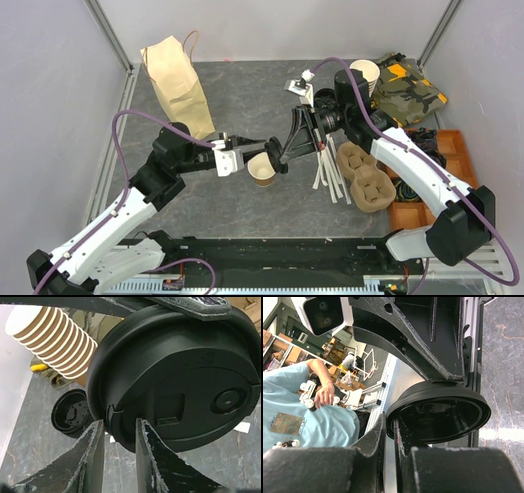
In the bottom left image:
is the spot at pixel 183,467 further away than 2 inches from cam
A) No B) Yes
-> B
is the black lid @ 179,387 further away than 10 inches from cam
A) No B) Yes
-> A
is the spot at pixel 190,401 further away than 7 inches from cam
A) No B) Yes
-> A
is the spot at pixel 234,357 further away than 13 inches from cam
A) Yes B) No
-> B
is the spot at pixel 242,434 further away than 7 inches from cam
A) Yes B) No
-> A
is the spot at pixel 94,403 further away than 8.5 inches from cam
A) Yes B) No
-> B
